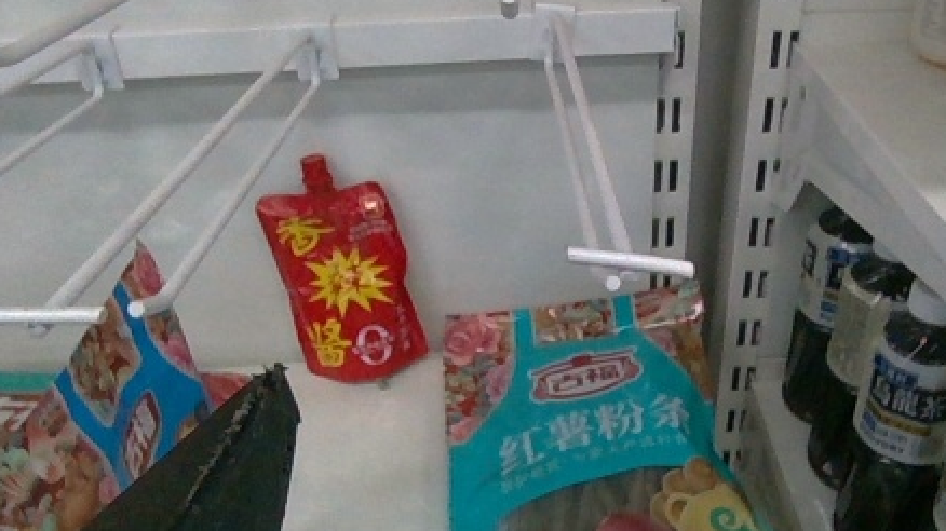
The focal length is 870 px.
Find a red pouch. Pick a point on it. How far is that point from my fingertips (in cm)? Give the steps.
Where the fingertips would meet: pixel (642, 414), depth ≈ 10.0 cm
Red pouch: pixel (338, 294), depth ≈ 62.7 cm
Ahead = object depth - fingertip depth = 62.7 - 10.0 = 52.7 cm
Right of the fingertips ≈ -17.4 cm
Down from the fingertips ≈ 3.2 cm
Distance = √(ahead² + right² + down²) = √(52.7² + (-17.4)² + 3.2²) = 55.6 cm
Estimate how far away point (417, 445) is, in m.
0.598
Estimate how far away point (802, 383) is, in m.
0.663
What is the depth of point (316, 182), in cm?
59.4
